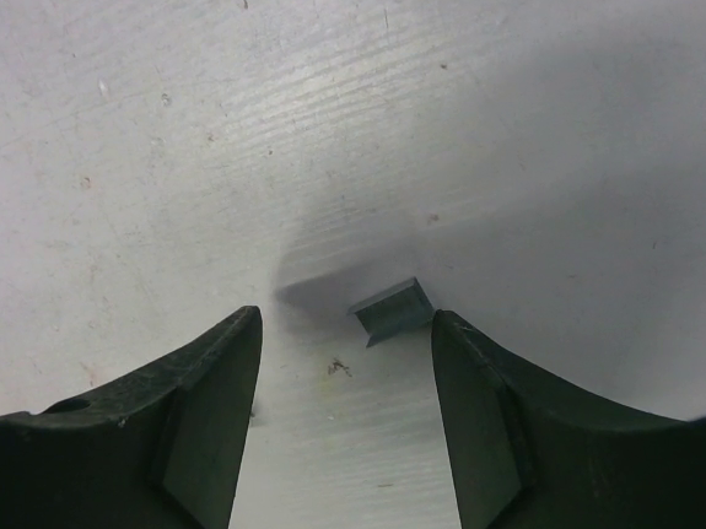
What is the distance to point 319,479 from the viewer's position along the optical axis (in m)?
0.182

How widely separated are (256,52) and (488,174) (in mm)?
74

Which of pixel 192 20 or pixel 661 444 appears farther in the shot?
pixel 192 20

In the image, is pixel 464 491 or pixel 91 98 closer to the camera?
pixel 464 491

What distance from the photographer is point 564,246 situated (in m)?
0.135

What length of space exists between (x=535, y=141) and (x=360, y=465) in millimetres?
125

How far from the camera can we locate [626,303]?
0.136m

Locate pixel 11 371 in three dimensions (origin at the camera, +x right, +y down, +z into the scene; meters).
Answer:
(-0.141, 0.044, 0.199)

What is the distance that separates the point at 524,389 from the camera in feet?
0.272

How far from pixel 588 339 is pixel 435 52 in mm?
93

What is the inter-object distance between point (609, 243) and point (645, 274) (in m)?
0.013

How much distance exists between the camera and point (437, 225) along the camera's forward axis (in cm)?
14.1

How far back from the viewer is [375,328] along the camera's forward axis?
155 mm

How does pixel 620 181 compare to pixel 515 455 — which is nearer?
pixel 515 455

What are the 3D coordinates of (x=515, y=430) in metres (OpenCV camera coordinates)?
(0.026, 0.026, 0.077)

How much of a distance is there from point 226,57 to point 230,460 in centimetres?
10.9

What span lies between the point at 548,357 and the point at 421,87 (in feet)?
0.289

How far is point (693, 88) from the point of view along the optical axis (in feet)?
0.382

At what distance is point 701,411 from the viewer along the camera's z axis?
142 mm

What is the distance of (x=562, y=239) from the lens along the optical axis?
13.5cm

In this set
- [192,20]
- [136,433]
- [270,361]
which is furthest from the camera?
[270,361]

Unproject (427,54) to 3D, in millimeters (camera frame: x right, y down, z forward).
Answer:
(20, -56, 127)

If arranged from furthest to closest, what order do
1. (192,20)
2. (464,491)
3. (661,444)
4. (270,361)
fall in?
(270,361) > (192,20) > (464,491) > (661,444)
